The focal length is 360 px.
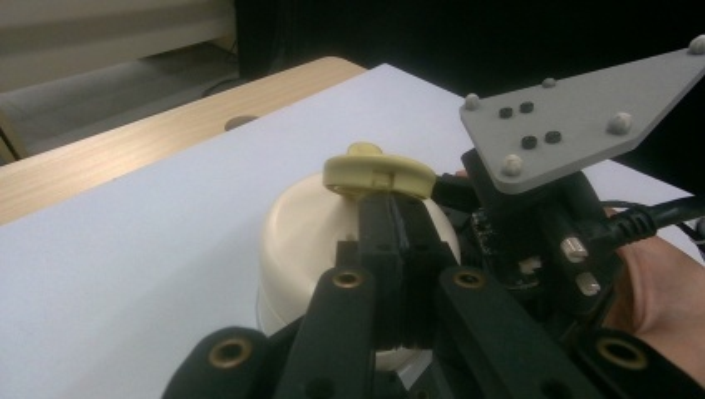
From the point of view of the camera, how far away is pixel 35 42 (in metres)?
1.112

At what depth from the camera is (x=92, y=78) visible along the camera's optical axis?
160.3 cm

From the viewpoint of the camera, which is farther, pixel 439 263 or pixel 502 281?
pixel 502 281

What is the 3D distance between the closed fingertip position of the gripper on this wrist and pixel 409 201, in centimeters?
1.8

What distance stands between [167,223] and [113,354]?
99mm

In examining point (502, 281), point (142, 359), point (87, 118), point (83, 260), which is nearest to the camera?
point (502, 281)

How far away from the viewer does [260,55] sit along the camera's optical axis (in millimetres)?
1415

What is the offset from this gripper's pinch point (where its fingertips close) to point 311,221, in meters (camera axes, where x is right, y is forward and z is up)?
(-0.023, 0.004, 0.000)

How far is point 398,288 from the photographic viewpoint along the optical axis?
0.253 ft

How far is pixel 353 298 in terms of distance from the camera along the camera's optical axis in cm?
6.5

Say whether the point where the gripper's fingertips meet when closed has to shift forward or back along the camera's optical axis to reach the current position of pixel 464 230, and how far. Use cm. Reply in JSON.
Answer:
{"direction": "forward", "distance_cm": 5.8}

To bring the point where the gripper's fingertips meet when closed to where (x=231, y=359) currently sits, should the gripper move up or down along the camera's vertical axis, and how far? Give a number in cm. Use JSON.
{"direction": "down", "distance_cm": 1.8}

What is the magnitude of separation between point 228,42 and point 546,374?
2171 millimetres

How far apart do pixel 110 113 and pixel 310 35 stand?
0.904m

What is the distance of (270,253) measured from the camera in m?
0.125

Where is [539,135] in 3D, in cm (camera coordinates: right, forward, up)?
(5.7, 10.9, 2.0)

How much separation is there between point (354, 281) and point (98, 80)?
1.985 meters

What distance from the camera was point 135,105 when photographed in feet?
4.948

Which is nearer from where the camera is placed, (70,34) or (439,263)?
(439,263)

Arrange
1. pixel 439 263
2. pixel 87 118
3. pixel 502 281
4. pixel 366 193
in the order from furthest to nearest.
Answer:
pixel 87 118 → pixel 502 281 → pixel 366 193 → pixel 439 263

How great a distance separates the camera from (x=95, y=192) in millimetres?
282

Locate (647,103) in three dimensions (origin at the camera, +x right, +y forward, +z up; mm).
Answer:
(86, 104, 28)

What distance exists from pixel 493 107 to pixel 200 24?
5.515ft

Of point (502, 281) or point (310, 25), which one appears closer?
point (502, 281)

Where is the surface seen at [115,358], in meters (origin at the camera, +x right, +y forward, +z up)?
(-0.131, 0.197, -0.087)

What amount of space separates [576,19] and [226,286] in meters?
0.624

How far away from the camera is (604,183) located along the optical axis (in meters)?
0.389
